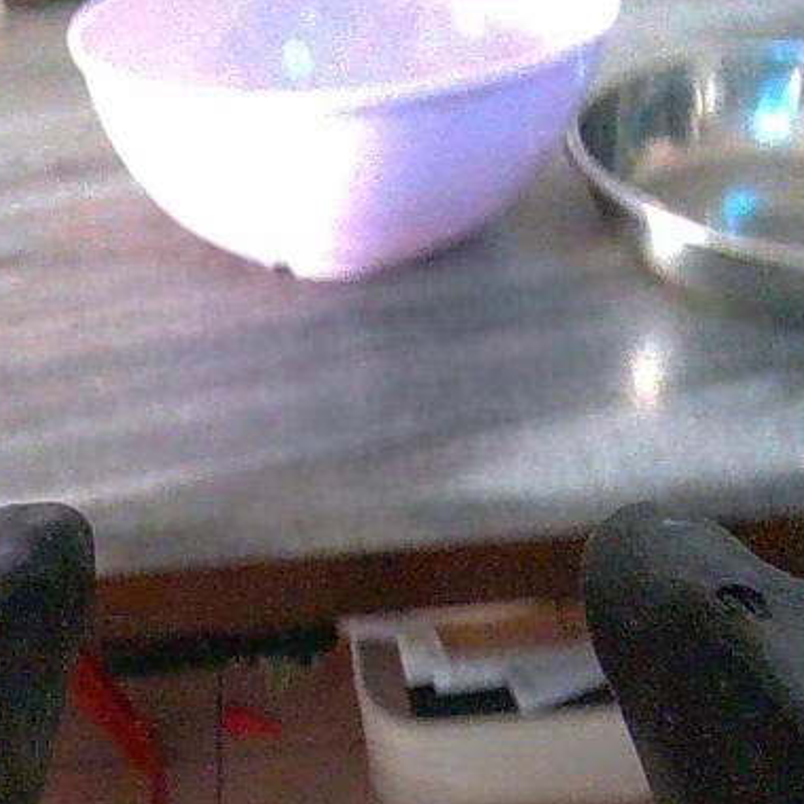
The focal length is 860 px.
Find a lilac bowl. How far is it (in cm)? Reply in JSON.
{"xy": [333, 113], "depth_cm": 17.1}
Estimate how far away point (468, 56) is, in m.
0.248
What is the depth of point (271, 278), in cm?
23.8
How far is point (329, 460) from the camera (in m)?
0.185
